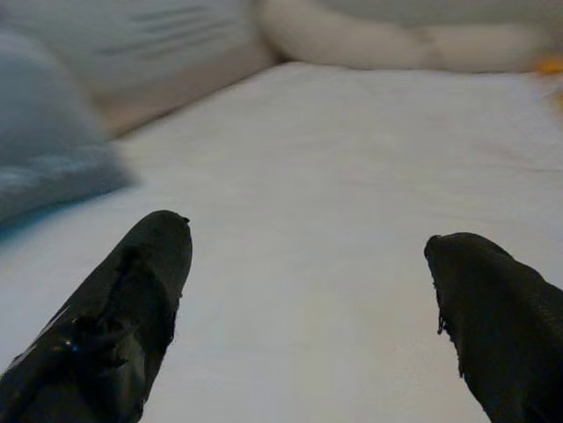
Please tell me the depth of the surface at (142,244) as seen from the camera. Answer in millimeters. 79 millimeters
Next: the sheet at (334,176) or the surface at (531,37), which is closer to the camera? The sheet at (334,176)
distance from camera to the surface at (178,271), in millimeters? 91 millimeters
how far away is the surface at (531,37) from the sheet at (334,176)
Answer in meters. 0.783 meters
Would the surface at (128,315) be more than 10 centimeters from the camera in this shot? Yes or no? No
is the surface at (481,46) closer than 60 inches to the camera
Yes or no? Yes
